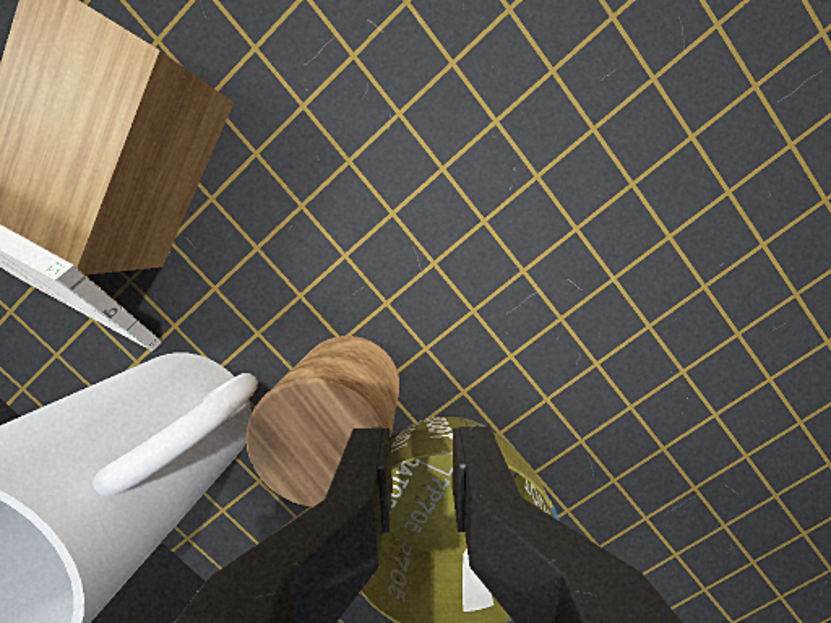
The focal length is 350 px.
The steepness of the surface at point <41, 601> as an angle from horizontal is 90 degrees.
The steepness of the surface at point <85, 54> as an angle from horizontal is 0 degrees.
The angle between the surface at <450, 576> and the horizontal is 78 degrees.
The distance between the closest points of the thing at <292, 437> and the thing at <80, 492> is 0.6 centimeters.
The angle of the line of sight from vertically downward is 12 degrees.
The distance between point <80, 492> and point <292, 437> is 6.2 centimeters.
